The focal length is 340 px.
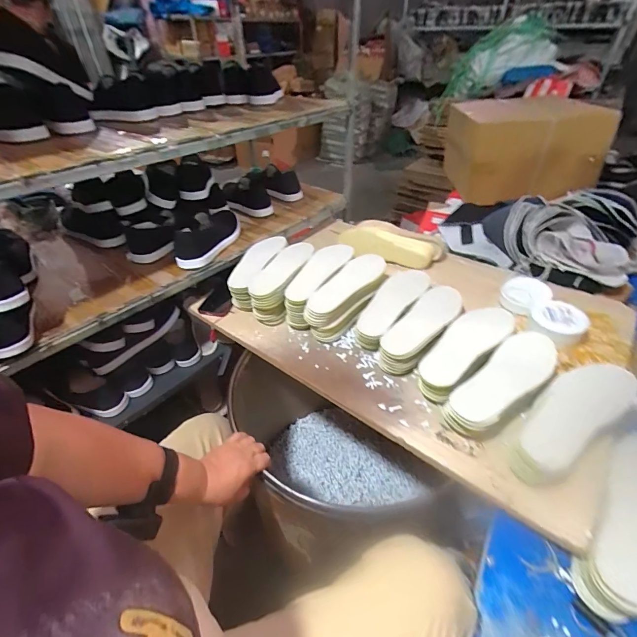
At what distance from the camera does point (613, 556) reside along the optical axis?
43.3 cm

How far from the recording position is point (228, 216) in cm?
103.1

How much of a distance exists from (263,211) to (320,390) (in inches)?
25.94

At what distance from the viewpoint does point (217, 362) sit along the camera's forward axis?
1059 mm

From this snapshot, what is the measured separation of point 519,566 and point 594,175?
1.41 metres

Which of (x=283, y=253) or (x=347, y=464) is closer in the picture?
(x=283, y=253)

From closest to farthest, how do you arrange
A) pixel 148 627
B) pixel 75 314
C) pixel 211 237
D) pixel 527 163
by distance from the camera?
1. pixel 148 627
2. pixel 75 314
3. pixel 211 237
4. pixel 527 163

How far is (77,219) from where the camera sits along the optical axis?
39.74 inches

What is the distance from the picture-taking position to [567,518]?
47.4cm

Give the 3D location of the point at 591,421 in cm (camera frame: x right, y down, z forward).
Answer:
(41.2, 15.6, 52.0)

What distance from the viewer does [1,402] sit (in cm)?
26.8

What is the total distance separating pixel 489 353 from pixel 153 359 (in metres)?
0.86

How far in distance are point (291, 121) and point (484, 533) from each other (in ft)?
3.11

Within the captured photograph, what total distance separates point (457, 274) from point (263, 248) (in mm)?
538

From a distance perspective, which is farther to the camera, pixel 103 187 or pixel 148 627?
pixel 103 187

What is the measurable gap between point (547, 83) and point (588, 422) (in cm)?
215.2

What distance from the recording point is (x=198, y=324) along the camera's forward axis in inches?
44.22

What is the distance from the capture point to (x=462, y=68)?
6.940ft

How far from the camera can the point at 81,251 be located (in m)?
1.00

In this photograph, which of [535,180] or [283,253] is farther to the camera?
[535,180]

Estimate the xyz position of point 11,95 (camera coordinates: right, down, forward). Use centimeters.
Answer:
(-65.4, -47.4, 73.4)

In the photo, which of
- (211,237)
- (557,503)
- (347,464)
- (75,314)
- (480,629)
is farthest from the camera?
(347,464)

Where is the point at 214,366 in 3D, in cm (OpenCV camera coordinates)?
(-31.8, 14.5, 105.0)
